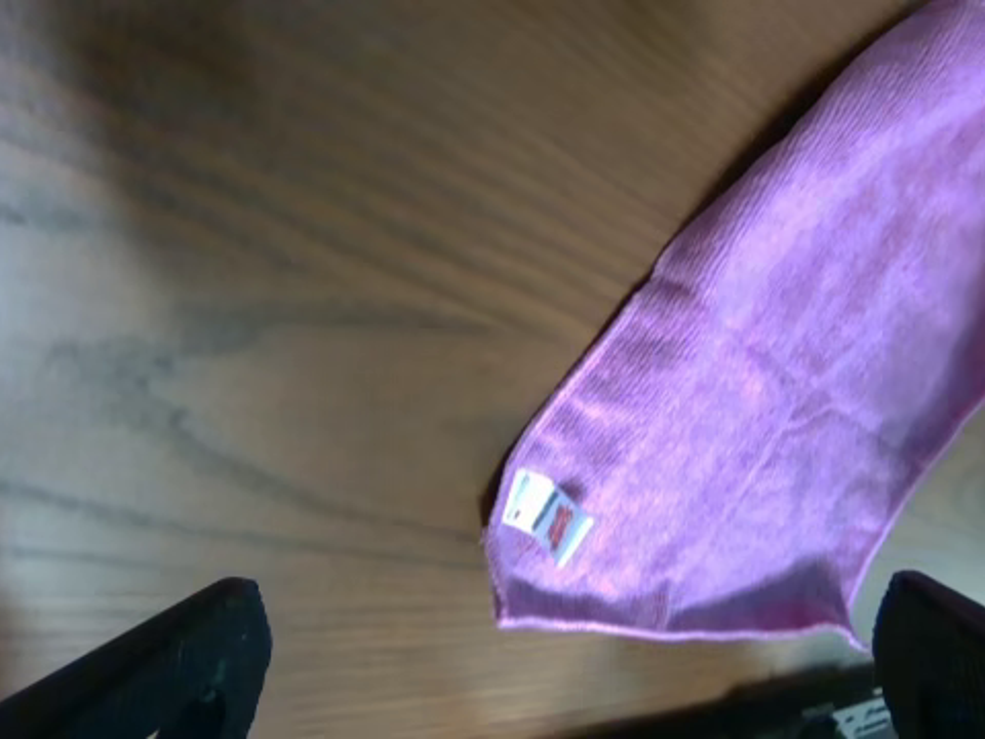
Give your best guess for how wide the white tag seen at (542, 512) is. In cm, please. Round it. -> Approximately 2 centimeters.
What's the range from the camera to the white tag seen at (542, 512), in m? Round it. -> Approximately 0.25 meters.
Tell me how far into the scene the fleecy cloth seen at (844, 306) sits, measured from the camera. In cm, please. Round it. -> Approximately 31 centimeters.
